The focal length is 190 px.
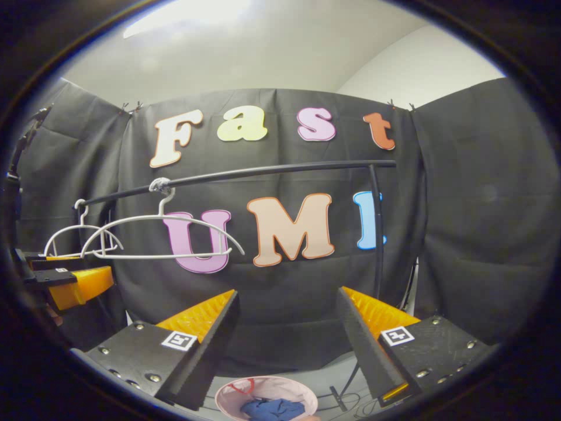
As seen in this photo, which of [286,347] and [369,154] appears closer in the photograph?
[286,347]

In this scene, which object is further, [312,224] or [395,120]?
[395,120]

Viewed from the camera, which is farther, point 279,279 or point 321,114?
point 321,114

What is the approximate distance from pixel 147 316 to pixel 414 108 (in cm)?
215.3

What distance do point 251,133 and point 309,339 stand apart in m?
1.181

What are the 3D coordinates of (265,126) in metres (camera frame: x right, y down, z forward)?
(-0.078, -0.466, 0.825)

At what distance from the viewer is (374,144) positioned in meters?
0.891

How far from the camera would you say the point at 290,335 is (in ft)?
2.286

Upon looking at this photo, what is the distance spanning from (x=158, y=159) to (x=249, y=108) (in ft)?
1.795

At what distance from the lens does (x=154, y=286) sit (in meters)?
0.628

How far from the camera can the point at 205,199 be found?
2.362 ft

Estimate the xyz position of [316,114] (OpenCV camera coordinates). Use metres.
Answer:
(0.193, -0.597, 0.884)

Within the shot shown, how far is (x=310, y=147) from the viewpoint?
84.0cm

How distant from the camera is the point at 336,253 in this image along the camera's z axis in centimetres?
76.3

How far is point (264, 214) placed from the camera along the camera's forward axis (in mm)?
739

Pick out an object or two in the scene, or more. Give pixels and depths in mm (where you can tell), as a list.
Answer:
- rail [261, 172]: 361 mm
- black upright pole [379, 234]: 335 mm
- garment [273, 410]

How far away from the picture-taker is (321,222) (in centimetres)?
77.0

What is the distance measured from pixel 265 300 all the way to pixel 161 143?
0.960 m
